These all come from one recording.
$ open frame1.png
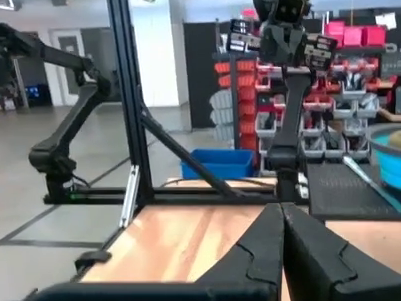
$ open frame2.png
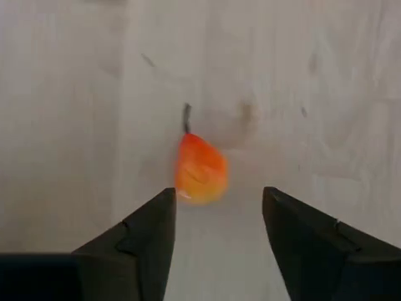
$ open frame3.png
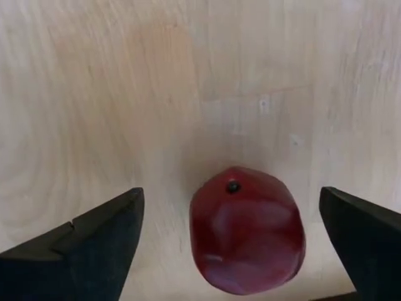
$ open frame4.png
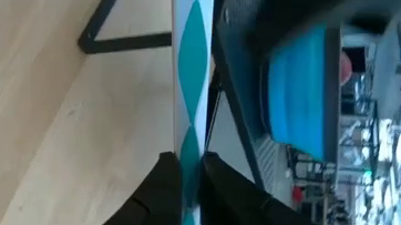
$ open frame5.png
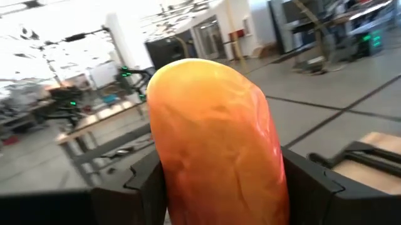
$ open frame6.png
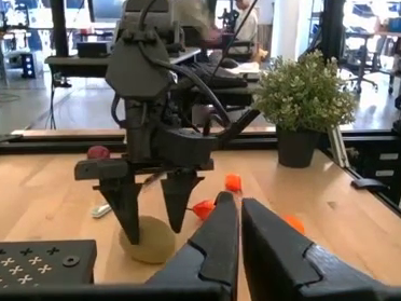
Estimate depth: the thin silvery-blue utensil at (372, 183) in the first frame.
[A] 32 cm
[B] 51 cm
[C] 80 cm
B
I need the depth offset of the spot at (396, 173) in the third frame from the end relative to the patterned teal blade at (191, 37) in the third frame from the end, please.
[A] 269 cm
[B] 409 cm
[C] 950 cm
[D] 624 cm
B
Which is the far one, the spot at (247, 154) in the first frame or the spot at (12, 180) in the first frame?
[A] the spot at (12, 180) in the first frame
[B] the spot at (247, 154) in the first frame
A
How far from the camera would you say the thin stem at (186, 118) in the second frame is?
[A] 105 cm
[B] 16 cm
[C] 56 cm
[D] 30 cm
B
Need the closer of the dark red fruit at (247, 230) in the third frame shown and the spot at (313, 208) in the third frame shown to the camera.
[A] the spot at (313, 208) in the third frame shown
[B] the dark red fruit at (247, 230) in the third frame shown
B
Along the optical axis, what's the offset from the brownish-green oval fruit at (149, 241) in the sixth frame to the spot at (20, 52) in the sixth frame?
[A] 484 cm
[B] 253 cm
A
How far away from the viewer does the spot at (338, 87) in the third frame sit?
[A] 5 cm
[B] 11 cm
B
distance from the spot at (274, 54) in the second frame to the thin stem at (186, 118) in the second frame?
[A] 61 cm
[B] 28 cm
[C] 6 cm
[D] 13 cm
C
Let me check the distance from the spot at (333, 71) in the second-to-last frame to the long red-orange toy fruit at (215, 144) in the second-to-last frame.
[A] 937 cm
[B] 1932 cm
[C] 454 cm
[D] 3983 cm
C
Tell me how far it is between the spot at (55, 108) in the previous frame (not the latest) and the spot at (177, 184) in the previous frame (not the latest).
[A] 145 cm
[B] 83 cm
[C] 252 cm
C
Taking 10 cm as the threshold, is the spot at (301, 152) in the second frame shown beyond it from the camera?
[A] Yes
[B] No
A
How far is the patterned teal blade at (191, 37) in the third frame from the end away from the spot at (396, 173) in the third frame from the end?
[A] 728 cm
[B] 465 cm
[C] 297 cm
B
